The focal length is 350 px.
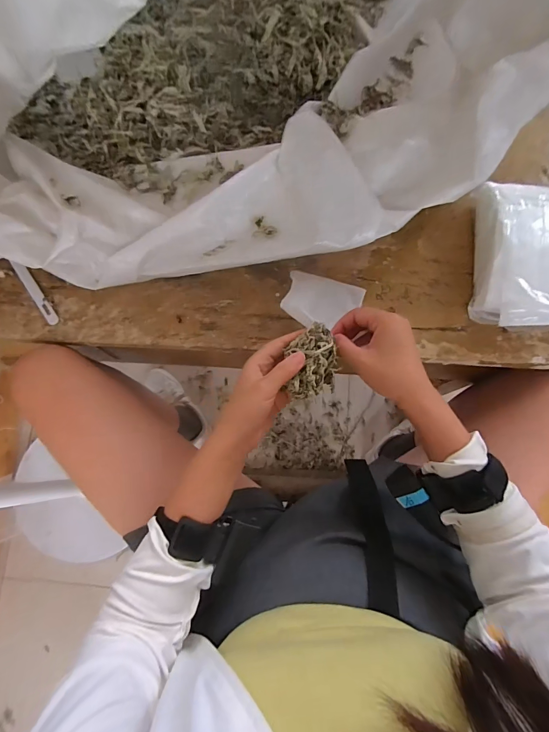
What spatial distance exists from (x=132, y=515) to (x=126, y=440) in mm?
100

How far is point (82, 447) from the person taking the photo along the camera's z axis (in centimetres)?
40.3

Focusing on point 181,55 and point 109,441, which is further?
point 181,55

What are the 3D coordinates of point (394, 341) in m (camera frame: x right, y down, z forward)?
(0.114, -0.019, 0.343)

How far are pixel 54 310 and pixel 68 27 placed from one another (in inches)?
10.78

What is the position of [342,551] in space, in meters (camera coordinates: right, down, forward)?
(0.071, 0.199, 0.356)

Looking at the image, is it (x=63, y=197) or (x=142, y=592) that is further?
(x=63, y=197)

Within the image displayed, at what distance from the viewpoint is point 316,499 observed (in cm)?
44.5

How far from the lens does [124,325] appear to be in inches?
17.55

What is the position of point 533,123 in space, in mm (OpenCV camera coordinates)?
(346, -318, 516)

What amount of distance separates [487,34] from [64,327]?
0.535m

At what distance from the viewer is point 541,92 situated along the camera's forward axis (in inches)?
14.57

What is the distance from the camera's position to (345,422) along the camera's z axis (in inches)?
34.54

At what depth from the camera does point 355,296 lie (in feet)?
1.477

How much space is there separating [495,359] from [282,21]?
47.5 centimetres

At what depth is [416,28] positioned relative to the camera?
21.86 inches

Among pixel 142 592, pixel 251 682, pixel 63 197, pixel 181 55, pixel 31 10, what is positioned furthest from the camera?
pixel 181 55

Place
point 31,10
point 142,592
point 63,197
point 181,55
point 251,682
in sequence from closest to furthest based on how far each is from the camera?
point 251,682 → point 142,592 → point 31,10 → point 63,197 → point 181,55

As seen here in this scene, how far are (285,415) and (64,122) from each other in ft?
2.174

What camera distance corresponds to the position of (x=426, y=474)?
0.349m

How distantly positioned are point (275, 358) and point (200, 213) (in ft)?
0.624

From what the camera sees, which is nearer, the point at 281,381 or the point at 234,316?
the point at 281,381

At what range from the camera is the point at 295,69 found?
19.22 inches
